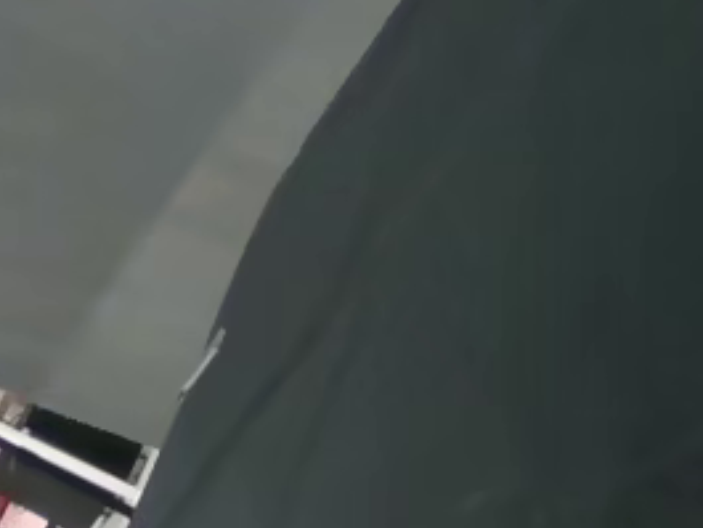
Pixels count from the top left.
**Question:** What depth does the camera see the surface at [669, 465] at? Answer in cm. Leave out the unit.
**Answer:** 27

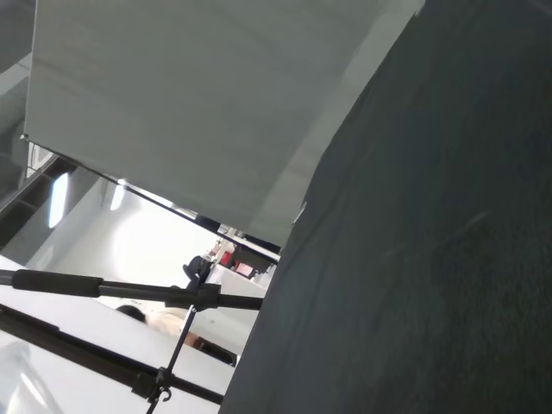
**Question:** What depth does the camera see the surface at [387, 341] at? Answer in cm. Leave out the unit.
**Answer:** 26

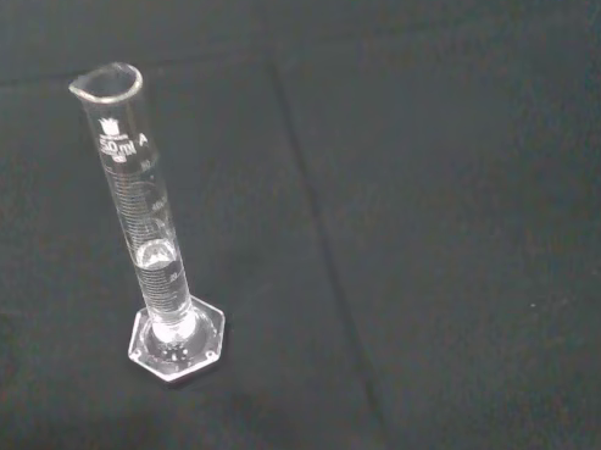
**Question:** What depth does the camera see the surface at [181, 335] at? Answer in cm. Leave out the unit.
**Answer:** 45

